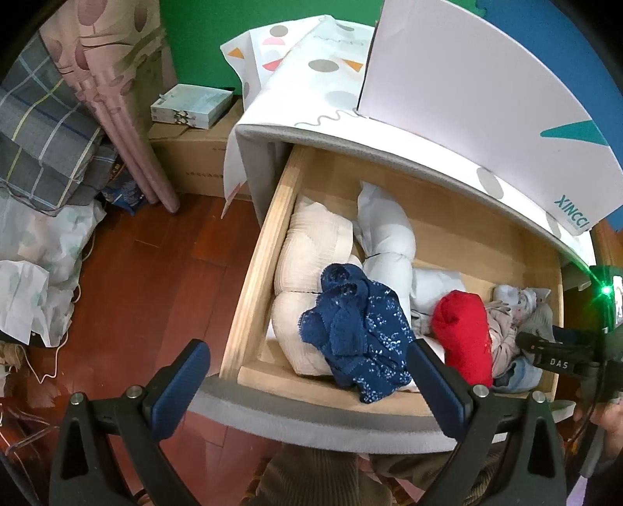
Depth comparison of the point at <240, 273> and the point at <385, 130>: the farther is the point at <240, 273>.
Relative to the camera, the point at <171, 343> sits at a depth of 498 millimetres.
The point at <264, 109> and the point at <383, 393> are 219 millimetres apart.
Measured in 3D, the distance from the point at <385, 130> to the point at <240, 273> is 485 millimetres.
The camera sees the point at <383, 393> at a depth of 140 millimetres.
The z-distance from the camera to the point at <218, 139> is 408 millimetres.
The point at <264, 109> has a depth from the camera of 146 millimetres.
The distance from the camera to the point at <382, 204> is 232 millimetres.
